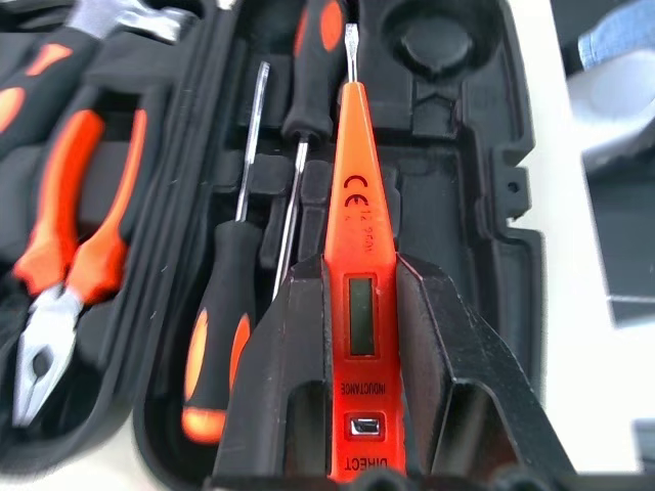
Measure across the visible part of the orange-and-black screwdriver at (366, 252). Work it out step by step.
Actual size ≈ 1.6 cm
Endpoints: (324, 253), (394, 252)
Size in the image = √((394 - 324)² + (253 - 252)²) = 70 px
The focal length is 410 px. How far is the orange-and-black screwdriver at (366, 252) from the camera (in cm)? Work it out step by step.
Distance = focal length × actual size / size in the image = 410 × 1.6 / 70 = 9.4 cm
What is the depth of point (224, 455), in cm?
5.5
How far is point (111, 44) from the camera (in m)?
0.206
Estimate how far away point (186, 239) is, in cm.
16.3
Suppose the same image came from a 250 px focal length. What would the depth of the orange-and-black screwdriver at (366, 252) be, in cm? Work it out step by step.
Distance = focal length × actual size / size in the image = 250 × 1.6 / 70 = 5.7 cm
